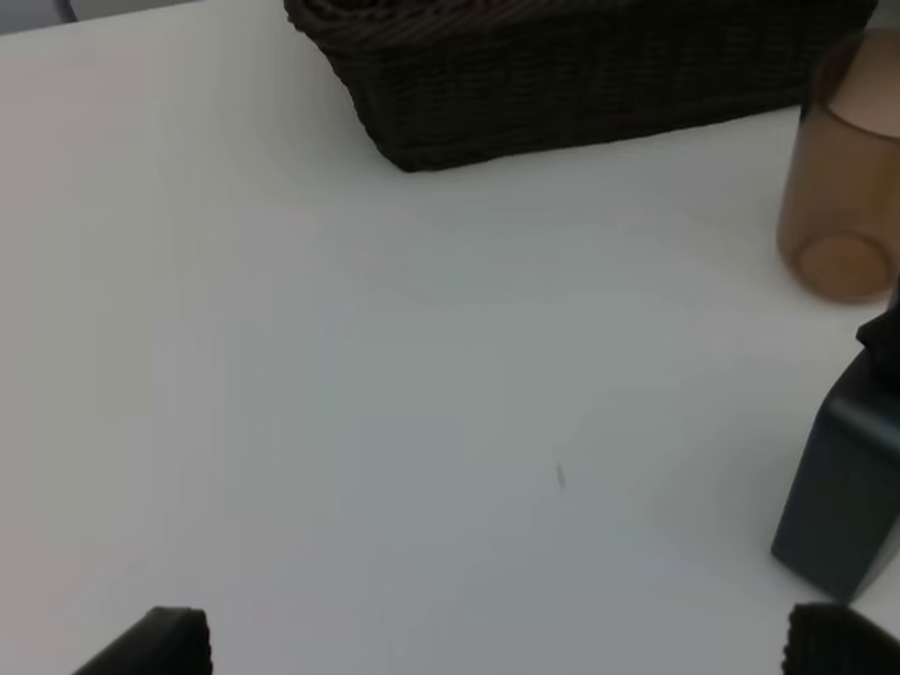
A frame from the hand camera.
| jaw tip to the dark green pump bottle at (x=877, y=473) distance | 8 inches |
